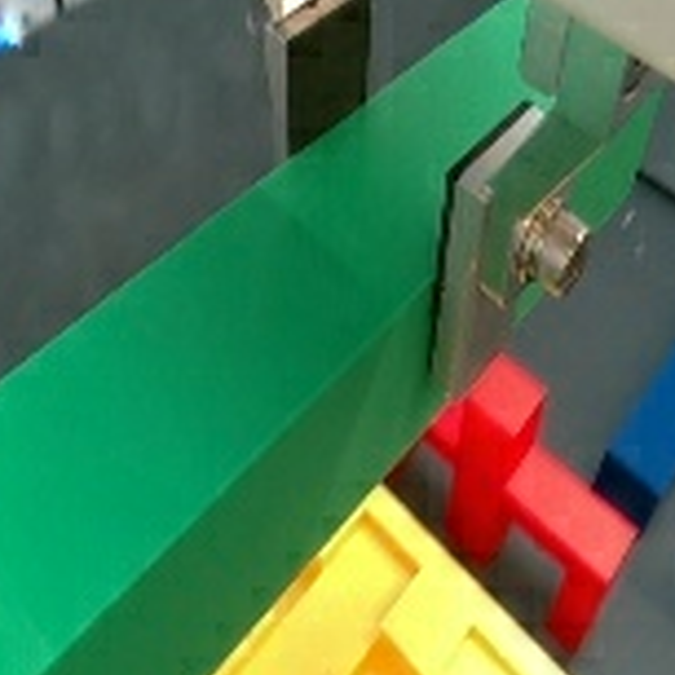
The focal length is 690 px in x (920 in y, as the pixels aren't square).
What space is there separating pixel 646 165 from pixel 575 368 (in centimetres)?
18.8

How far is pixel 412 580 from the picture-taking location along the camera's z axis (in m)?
0.36

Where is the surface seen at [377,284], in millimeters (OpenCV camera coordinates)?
(7, -7, 123)

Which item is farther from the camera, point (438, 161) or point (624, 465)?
point (624, 465)

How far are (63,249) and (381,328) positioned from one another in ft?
1.13

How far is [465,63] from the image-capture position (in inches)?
6.36

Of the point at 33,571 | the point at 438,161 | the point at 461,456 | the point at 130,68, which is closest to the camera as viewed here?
the point at 33,571

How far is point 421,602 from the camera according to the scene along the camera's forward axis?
0.34 m

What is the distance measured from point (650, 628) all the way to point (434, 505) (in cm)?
13.5

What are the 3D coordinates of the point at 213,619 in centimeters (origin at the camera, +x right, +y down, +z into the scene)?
(-2.0, 3.5, 11.1)

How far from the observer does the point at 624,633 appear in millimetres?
382

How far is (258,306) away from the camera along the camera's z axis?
0.12 m

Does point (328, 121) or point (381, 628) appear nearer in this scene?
point (328, 121)

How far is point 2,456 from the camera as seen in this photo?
0.10m

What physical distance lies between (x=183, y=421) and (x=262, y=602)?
33mm

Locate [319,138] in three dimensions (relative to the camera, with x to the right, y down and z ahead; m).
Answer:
(-0.004, -0.030, 0.143)

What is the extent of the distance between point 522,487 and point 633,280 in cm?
23.5

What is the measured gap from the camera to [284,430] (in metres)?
0.10

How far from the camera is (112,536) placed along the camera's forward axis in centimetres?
9.4

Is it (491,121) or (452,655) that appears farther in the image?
(452,655)

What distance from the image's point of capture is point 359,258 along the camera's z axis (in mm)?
126

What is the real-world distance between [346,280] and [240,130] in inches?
14.85

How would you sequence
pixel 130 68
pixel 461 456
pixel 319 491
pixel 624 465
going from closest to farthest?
pixel 319 491 → pixel 461 456 → pixel 624 465 → pixel 130 68
